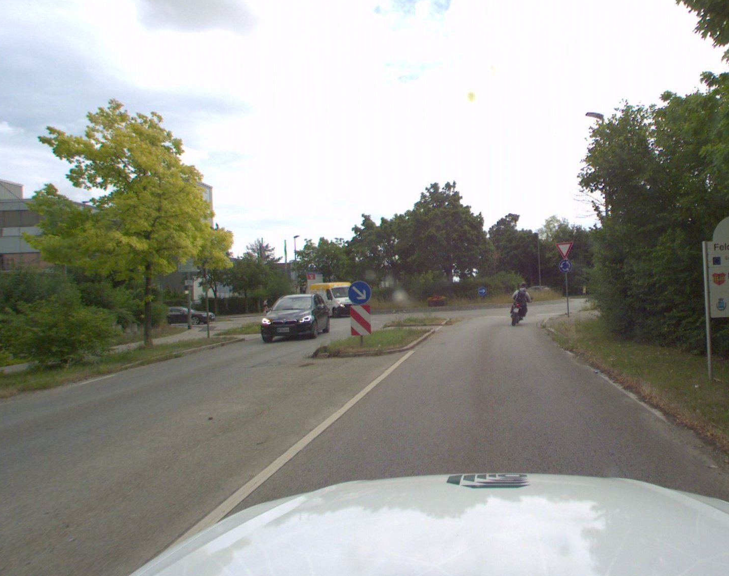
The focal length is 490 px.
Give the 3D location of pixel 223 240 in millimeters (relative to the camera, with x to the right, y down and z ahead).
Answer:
(-4640, -1624, 18801)

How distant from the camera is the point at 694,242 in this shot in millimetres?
8565

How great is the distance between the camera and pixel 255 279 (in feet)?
177

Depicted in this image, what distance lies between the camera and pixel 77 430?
6931mm

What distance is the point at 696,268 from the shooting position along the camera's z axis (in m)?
7.91

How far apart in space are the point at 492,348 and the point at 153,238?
9820mm

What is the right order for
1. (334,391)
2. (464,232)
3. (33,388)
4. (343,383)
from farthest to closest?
(464,232) > (33,388) > (343,383) > (334,391)

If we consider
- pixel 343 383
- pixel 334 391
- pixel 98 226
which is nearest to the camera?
pixel 334 391

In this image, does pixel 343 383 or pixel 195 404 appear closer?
pixel 195 404

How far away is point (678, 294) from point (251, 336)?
58.7ft

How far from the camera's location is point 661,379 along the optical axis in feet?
22.0

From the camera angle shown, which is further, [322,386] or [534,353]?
[534,353]

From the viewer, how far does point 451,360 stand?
414 inches

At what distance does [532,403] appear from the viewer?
6235mm

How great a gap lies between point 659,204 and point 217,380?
32.7 ft

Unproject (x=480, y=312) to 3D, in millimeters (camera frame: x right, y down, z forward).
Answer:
(7491, 1569, 30575)

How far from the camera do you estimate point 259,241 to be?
58.8 meters

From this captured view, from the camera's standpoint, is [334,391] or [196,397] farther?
[196,397]

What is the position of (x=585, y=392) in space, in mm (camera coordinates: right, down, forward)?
(3168, 1485, 6514)

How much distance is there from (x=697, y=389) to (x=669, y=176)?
5.01 meters

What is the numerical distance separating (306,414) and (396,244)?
39440 mm

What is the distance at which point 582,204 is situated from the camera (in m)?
14.8

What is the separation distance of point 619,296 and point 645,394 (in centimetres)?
641
